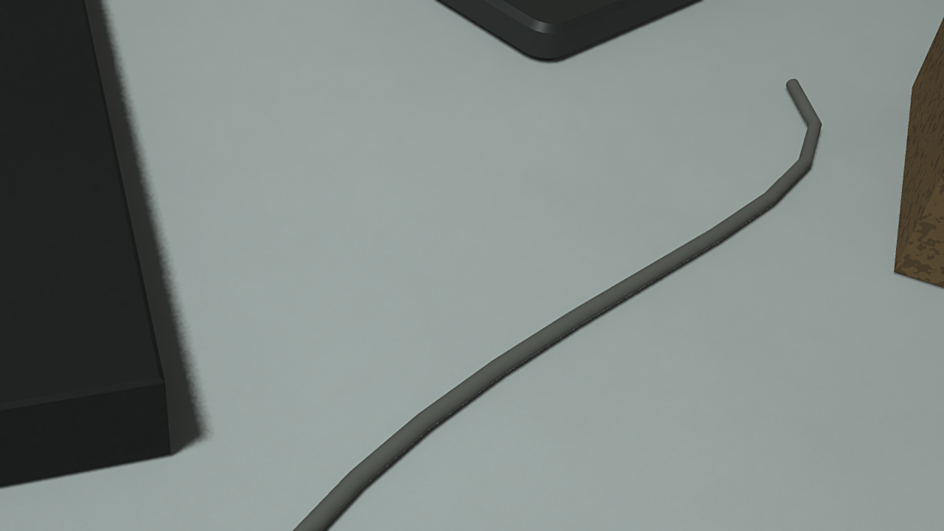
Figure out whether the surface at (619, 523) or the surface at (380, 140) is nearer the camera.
Going with the surface at (619, 523).
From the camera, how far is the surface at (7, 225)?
Looks like 21.1 cm.
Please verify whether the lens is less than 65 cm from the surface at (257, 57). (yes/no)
Yes
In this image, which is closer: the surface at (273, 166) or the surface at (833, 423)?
The surface at (833, 423), it seems.
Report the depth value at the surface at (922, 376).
About 24.2 cm from the camera.
